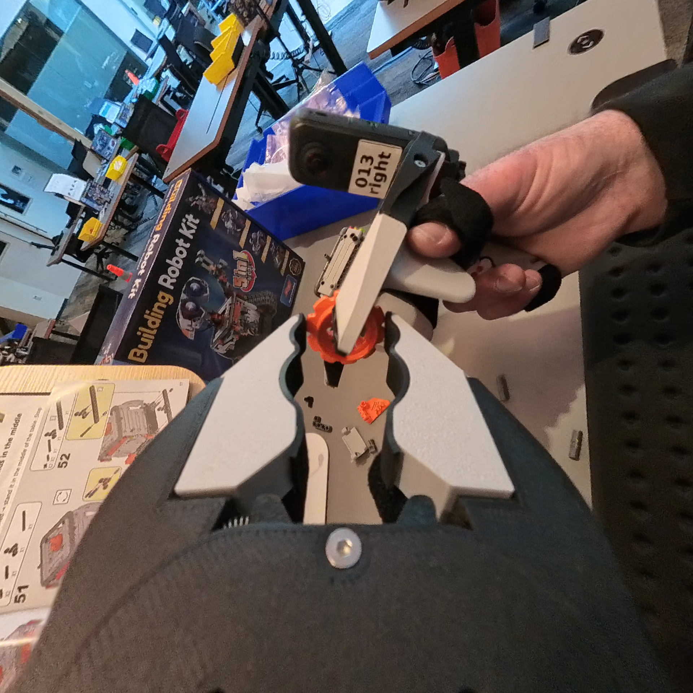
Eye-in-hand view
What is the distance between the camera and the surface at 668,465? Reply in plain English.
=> The z-distance from the camera to the surface at 668,465 is 20.8 cm.
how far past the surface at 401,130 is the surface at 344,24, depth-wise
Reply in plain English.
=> With the surface at 401,130 set to zero depth, the surface at 344,24 sits at 278.6 cm.
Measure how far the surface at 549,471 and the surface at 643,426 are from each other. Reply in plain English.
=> The distance separating the surface at 549,471 and the surface at 643,426 is roughly 24.2 cm.
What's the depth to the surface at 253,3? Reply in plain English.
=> From where the picture was taken, the surface at 253,3 is about 218.8 cm away.
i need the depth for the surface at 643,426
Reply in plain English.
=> From where the picture was taken, the surface at 643,426 is about 22.2 cm away.
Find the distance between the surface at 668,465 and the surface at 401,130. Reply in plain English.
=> The surface at 401,130 lies at a distance from the surface at 668,465 of about 30.3 cm.
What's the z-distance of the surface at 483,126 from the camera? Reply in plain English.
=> The distance between the lens and the surface at 483,126 is 41.7 cm.
